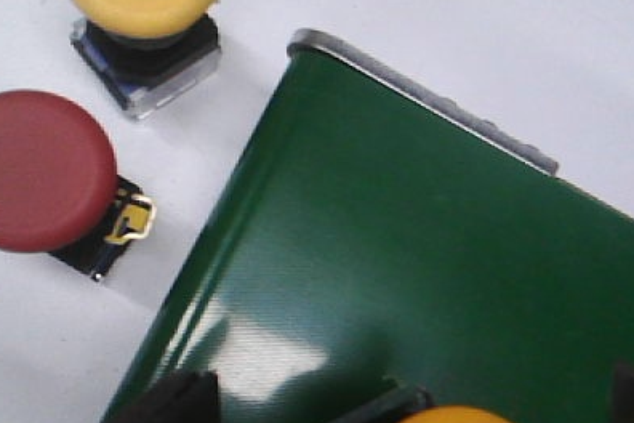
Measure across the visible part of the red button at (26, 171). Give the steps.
Actual size ≈ 3.8 cm
Edge pixels: (26, 90), (26, 250)
Size in the image = 250 - 90 = 160 px
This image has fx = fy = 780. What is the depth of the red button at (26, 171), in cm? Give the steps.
Distance from the camera = focal length · actual size / size in the image = 780 · 3.8 / 160 = 18.5 cm
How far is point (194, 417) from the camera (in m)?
0.108
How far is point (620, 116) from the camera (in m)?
0.313
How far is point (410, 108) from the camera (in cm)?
21.3
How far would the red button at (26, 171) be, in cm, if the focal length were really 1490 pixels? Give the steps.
Distance from the camera = focal length · actual size / size in the image = 1490 · 3.8 / 160 = 35.4 cm
